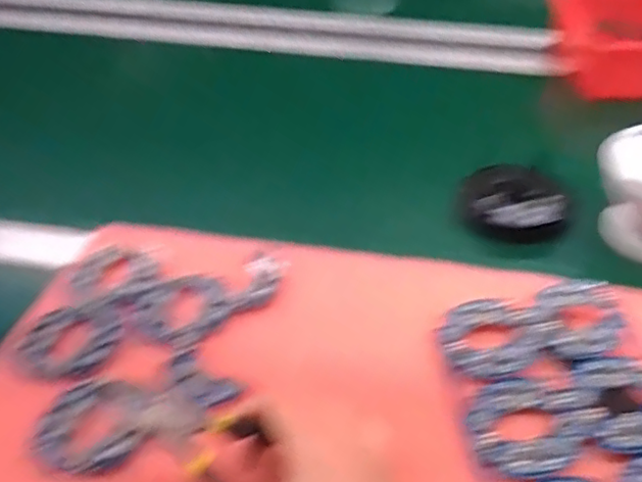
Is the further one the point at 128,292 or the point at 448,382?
the point at 128,292

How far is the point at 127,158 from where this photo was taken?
49.61 inches

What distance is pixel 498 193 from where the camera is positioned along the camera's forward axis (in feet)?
1.81

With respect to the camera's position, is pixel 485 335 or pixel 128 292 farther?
pixel 128 292

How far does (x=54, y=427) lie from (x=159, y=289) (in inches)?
4.69

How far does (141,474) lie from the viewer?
0.39 meters

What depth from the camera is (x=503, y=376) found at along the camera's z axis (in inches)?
15.62

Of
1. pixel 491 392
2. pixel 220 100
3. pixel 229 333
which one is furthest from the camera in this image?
pixel 220 100

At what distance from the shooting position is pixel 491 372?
1.311 ft

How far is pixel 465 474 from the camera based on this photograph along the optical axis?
0.35 m

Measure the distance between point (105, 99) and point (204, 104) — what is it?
0.731ft

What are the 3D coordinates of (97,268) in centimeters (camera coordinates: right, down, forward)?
(-17.0, 2.1, 51.5)

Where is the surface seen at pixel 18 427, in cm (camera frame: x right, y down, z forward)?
(-17.9, 11.3, 40.9)

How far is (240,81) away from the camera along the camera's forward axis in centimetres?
128.7

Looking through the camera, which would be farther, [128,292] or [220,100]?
[220,100]

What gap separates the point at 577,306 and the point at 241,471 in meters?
0.25

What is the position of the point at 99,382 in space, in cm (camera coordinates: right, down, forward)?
(-13.8, 9.0, 42.3)

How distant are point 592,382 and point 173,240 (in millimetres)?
335

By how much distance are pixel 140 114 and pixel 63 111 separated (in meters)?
0.19

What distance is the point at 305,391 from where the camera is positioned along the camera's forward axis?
1.292 feet

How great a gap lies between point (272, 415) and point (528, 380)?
167mm

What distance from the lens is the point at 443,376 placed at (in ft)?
1.34

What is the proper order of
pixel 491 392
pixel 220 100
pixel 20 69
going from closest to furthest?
pixel 491 392 → pixel 20 69 → pixel 220 100
